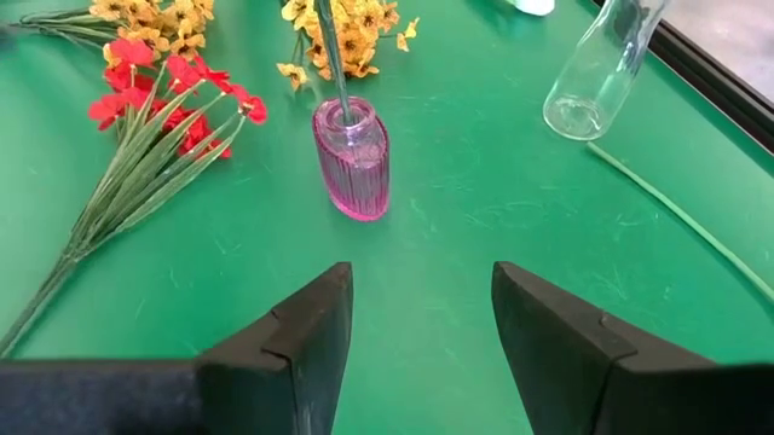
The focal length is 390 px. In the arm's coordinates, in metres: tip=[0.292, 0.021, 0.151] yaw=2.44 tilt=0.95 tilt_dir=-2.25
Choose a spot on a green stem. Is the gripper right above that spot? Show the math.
Green stem: at (747, 272)
Spot straight below the gripper: (411, 387)
Offset right in the picture: about 0.241 m
Offset up in the picture: about 0.076 m
Picture right, in the arm's axes = (cos(yaw), sin(yaw)) = (cos(2.44), sin(2.44)) = (-0.764, 0.645)
Picture up, in the arm's axes = (-sin(yaw), cos(yaw)) = (-0.645, -0.764)
Move = offset right * picture right + offset up * picture up = 0.241 * (-0.764, 0.645) + 0.076 * (-0.645, -0.764) = (-0.233, 0.097) m
New position = tip + move = (0.292, 0.021) + (-0.233, 0.097) = (0.059, 0.118) m
Distance to move = sqrt((-0.233)^2 + 0.097^2) = 0.252 m
Lined up (within 0.02 m)? 0.252 >= 0.02, so no
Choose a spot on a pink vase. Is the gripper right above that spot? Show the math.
Pink vase: at (353, 146)
Spot straight below the gripper: (411, 387)
Offset right in the picture: about -0.033 m
Offset up in the picture: about 0.127 m
Picture right, in the arm's axes = (cos(yaw), sin(yaw)) = (cos(2.44), sin(2.44)) = (-0.764, 0.645)
Picture up, in the arm's axes = (-sin(yaw), cos(yaw)) = (-0.645, -0.764)
Move = offset right * picture right + offset up * picture up = -0.033 * (-0.764, 0.645) + 0.127 * (-0.645, -0.764) = (-0.057, -0.118) m
New position = tip + move = (0.292, 0.021) + (-0.057, -0.118) = (0.235, -0.097) m
Distance to move = sqrt((-0.057)^2 + (-0.118)^2) = 0.131 m
Lined up (within 0.02 m)? 0.131 >= 0.02, so no
